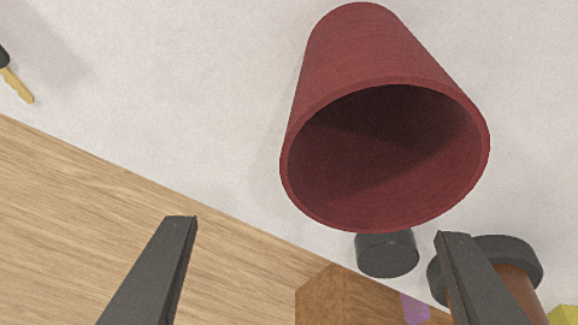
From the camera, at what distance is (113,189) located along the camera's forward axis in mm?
1511

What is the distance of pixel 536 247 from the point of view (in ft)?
1.143

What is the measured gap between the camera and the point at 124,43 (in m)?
0.236

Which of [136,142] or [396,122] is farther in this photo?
[136,142]

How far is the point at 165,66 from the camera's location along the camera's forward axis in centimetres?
24.5

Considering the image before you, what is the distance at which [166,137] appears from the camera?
27.8 centimetres

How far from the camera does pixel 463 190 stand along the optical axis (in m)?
0.172

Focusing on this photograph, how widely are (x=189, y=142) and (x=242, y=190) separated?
5.5cm

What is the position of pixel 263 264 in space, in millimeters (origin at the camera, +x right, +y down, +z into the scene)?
(-112, 439, 1797)

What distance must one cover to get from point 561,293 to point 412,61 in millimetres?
357

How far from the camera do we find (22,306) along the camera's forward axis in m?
2.060

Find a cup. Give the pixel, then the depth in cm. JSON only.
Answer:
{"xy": [379, 130], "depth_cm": 22.8}

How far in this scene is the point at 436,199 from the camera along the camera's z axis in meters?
0.183

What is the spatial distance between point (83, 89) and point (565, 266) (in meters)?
0.403

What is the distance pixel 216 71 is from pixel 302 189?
102 mm

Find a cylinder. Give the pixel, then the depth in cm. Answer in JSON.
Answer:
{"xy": [387, 253], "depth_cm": 32.0}

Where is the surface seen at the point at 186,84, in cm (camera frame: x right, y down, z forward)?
(-6.1, -4.6, 25.2)

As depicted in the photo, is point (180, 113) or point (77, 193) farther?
point (77, 193)

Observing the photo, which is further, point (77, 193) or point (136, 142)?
point (77, 193)
